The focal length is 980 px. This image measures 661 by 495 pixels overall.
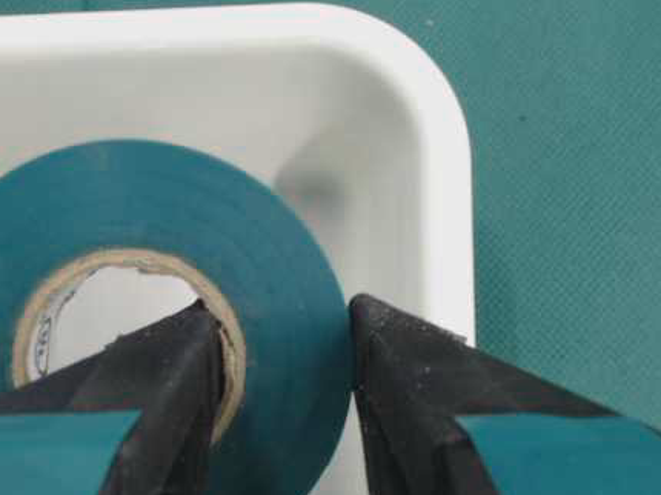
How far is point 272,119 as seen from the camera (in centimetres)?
20.6

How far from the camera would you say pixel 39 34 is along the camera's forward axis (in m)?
0.183

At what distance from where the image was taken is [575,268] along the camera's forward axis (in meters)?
0.215

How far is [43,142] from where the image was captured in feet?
0.699

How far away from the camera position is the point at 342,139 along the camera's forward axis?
210 mm

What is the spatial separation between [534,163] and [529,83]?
0.061 ft

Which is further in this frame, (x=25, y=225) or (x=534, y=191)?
(x=534, y=191)

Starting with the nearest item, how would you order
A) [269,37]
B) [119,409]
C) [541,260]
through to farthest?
[119,409], [269,37], [541,260]

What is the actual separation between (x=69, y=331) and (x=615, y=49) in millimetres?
135

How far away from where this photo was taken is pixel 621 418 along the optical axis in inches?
4.21

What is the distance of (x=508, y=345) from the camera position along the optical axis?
0.212 meters

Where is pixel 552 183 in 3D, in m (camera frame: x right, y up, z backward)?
(0.048, 0.014, -0.219)

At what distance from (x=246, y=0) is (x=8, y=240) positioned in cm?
12.1

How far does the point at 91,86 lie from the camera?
19.4 cm

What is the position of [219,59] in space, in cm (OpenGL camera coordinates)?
(-2.1, 3.6, -18.6)

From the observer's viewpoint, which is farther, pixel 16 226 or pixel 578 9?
pixel 578 9

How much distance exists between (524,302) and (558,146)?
0.036 m
